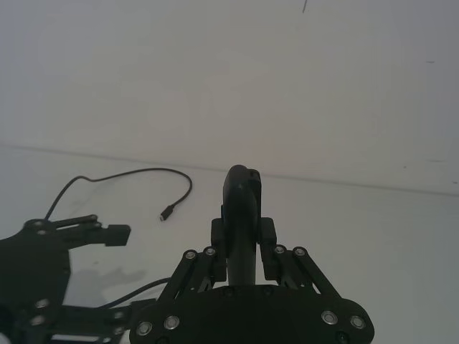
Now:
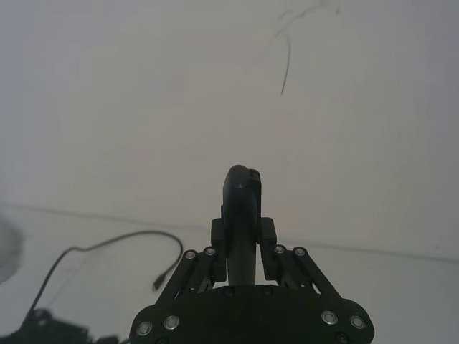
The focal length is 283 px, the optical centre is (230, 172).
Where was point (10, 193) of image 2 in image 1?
[10, 126]
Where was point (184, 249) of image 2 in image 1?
[195, 185]
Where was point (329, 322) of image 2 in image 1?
on the gripper
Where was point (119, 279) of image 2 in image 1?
[130, 209]
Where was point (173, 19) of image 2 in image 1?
out of view
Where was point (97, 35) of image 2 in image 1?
out of view
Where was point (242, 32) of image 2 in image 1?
out of view
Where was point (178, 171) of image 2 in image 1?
[190, 105]
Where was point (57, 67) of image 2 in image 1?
out of view
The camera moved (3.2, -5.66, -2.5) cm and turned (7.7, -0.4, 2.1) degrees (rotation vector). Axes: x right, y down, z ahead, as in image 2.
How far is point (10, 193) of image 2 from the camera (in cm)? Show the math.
Same point in image 1: (10, 126)
Lens distortion: small
With the camera's turn undone = (10, 126) rotated by (-7.7, 0.4, -2.1) degrees = (15, 172)
Parallax in y = 172 - 193 = -21 px
Pixels from centre = 172 - 172 = 0 px
Depth = (focal length × move down - pixels from centre × move ahead) / parallax = (283 × (-5.66) - 0 × (-2.5)) / (-21) = (-1601.78 - 0) / (-21) = -1601.78 / (-21) = 76.3 cm
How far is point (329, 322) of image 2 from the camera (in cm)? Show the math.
Same point in image 1: it moves with the camera, so can't triangulate
Estimated depth ≈ 9.8 cm
